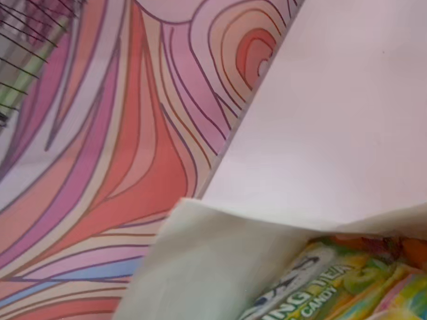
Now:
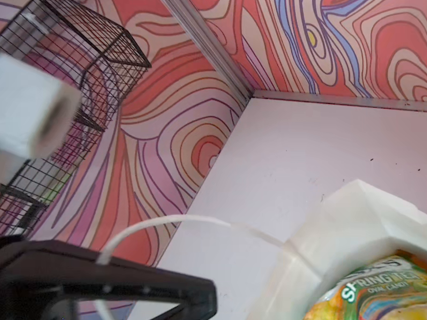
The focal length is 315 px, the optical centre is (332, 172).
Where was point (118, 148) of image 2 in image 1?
[133, 32]
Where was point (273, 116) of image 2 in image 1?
[355, 0]
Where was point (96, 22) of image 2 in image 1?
out of view
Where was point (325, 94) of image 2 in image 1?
out of view
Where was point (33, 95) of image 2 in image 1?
out of view
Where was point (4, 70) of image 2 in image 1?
moved
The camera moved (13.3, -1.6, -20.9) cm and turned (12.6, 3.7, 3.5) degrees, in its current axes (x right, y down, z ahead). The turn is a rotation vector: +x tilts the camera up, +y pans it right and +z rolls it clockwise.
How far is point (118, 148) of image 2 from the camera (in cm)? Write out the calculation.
Match in image 1: (133, 32)
Lens distortion: small, but non-square pixels can throw off triangulation
Estimated depth ≈ 61.8 cm
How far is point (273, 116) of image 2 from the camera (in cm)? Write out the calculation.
Match in image 1: (355, 0)
Lens distortion: small, but non-square pixels can throw off triangulation
Estimated depth ≈ 74.7 cm
